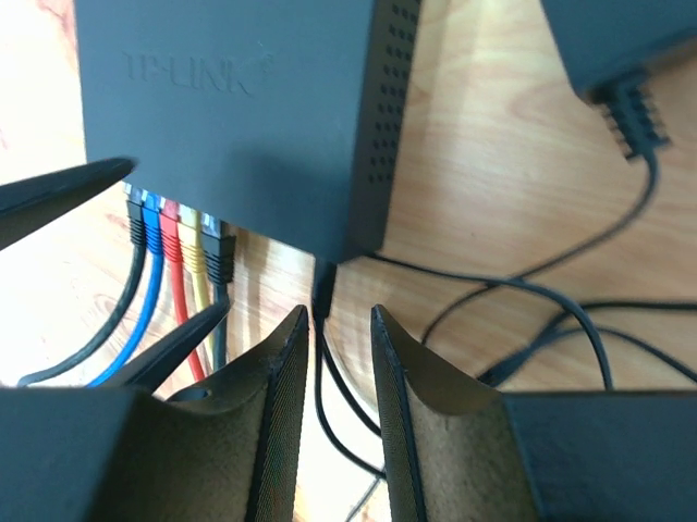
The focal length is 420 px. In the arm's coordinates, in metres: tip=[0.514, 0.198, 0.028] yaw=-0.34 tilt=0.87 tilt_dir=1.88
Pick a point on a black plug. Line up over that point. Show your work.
Black plug: at (323, 285)
Spot straight below the gripper: (355, 310)
Offset right in the image ~ 0.001 m
Offset up in the image ~ 0.013 m
Image right, in the arm's axes = (cos(yaw), sin(yaw)) = (cos(-0.34), sin(-0.34)) = (0.943, -0.333)
Image up, in the arm's axes = (-sin(yaw), cos(yaw)) = (0.333, 0.943)
Move = offset right * image right + offset up * image up = 0.001 * (0.943, -0.333) + 0.013 * (0.333, 0.943) = (0.005, 0.012) m
New position = tip + move = (0.514, 0.198) + (0.005, 0.012) = (0.519, 0.210) m
Distance to move = sqrt(0.005**2 + 0.012**2) = 0.013 m
Already lined up (within 0.02 m)? 0.013 < 0.02, so yes
